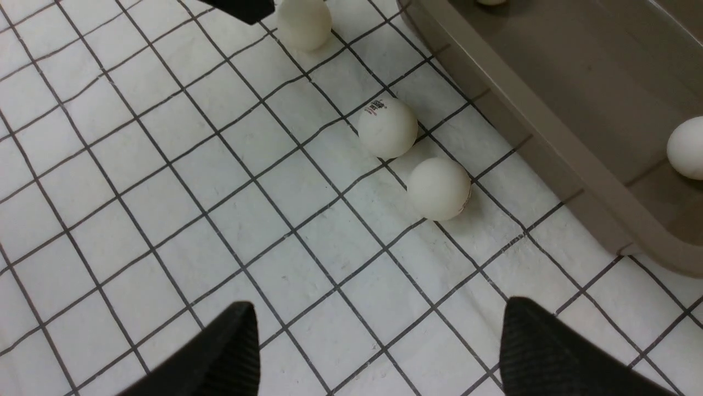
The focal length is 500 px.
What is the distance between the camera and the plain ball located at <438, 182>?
30.3 centimeters
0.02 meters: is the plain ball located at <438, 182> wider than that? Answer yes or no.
Yes
